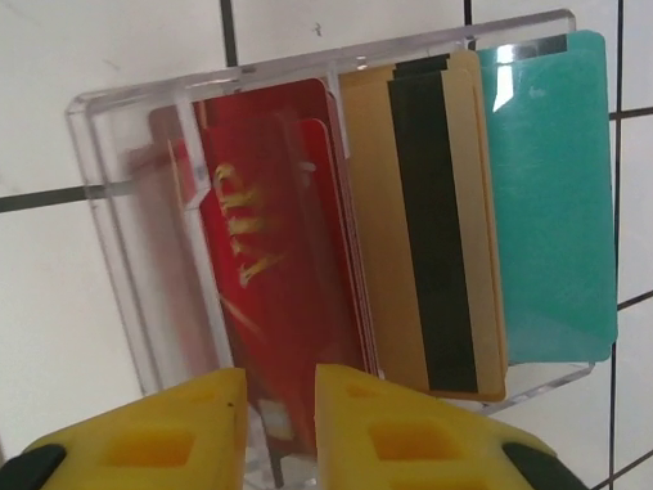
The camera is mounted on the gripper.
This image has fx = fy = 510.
If a flashlight at the blurred red credit card at <278, 265> were aimed straight at the teal card at <548, 188>, which way across the photo would its beam point, right or left?
right

If I put my fingers on the left side of the blurred red credit card at <278, 265>, from the camera's view, are they between the blurred red credit card at <278, 265> and the teal card at <548, 188>?
no

Turn the image a quarter turn anticlockwise: which of the blurred red credit card at <278, 265> or the teal card at <548, 188> is then nearer the left-hand edge?
the teal card

If a scanner read this picture from top to bottom, which of the blurred red credit card at <278, 265> or the teal card at <548, 188> would get scanned last?
the blurred red credit card

